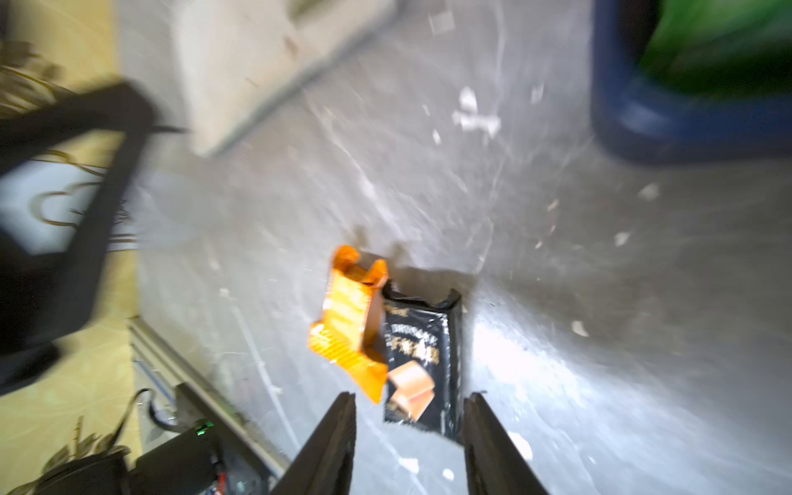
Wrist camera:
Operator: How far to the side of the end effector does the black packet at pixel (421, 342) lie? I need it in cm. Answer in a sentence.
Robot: To be in line with the black packet at pixel (421, 342), the fingertips should slide 1.0 cm right.
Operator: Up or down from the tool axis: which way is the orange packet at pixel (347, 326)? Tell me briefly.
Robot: Move the gripper down.
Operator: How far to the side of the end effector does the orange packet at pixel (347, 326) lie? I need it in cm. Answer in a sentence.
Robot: To be in line with the orange packet at pixel (347, 326), the fingertips should slide 3.3 cm left.
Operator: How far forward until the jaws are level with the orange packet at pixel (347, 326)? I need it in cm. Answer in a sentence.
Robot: Measured along the approach axis, the fingertips are short of the orange packet at pixel (347, 326) by 6.8 cm.
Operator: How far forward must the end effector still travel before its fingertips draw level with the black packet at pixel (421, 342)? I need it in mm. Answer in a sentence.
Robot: Only counting the approach direction, the black packet at pixel (421, 342) is forward of the fingertip plane by 46 mm.
